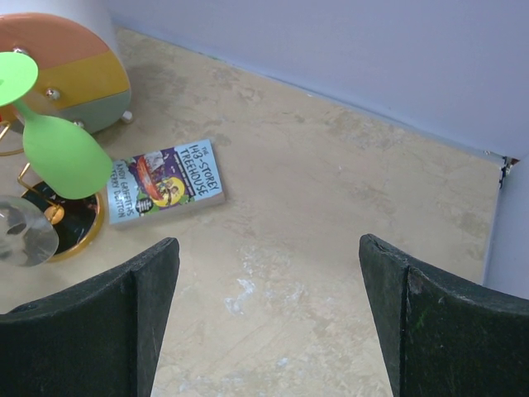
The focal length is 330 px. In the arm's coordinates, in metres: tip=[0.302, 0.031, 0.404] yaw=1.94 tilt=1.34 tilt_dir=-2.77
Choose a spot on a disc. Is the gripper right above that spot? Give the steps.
Disc: at (19, 69)
Going straight down, the gripper lands at: (268, 322)
Gap right in the image ≈ -0.242 m
Gap up in the image ≈ 0.201 m
Image right, in the arm's axes = (cos(yaw), sin(yaw)) = (cos(1.94), sin(1.94)) = (-0.361, 0.933)
Image up, in the arm's axes = (-sin(yaw), cos(yaw)) = (-0.933, -0.361)
Move = gap right * image right + gap up * image up = -0.242 * (-0.361, 0.933) + 0.201 * (-0.933, -0.361) = (-0.100, -0.298) m
New position = tip + move = (0.302, 0.031) + (-0.100, -0.298) = (0.202, -0.267) m
Length of the move = sqrt((-0.100)^2 + (-0.298)^2) = 0.314 m
Lined up (within 0.02 m)? 0.314 >= 0.02, so no
